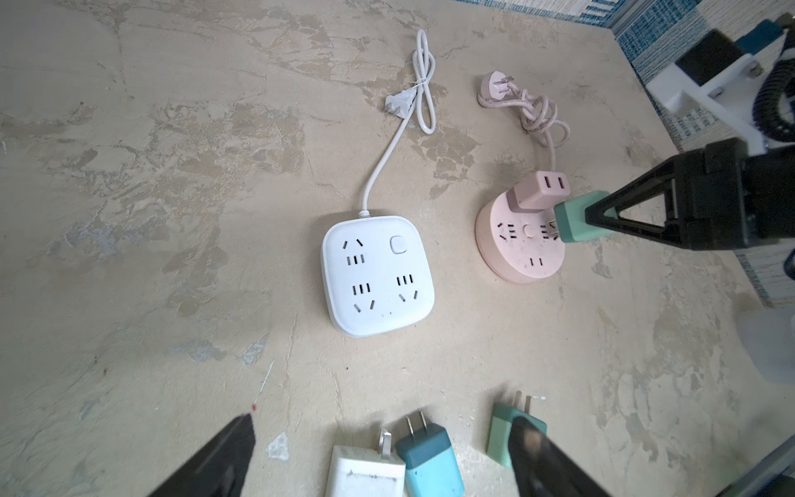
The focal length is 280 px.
Approach-axis distance from fingertips to the pink round socket near column 520, row 254, please. Report lengths in mm. Leave out the unit. 200
Compute the lateral displacement of the pink round socket near column 520, row 254 from the center of the fingertips. Report lengths in mm. Leave out the unit. Positive means right. 155
